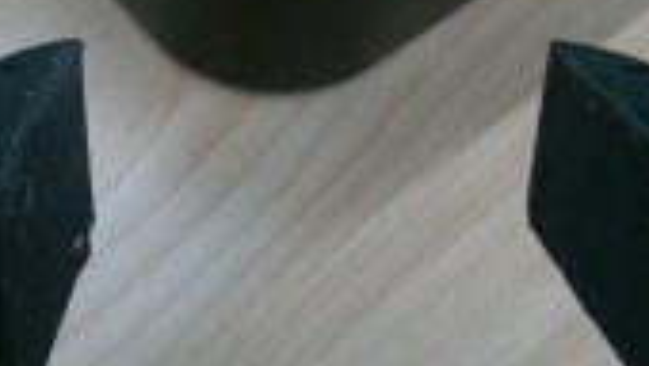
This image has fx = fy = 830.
camera-to-spot at (116,89) distance: 212 mm
camera-to-spot at (250,337) distance: 189 mm
camera-to-spot at (284,291) distance: 195 mm
camera-to-spot at (196,341) distance: 187 mm
camera-to-spot at (5,139) distance: 80 mm
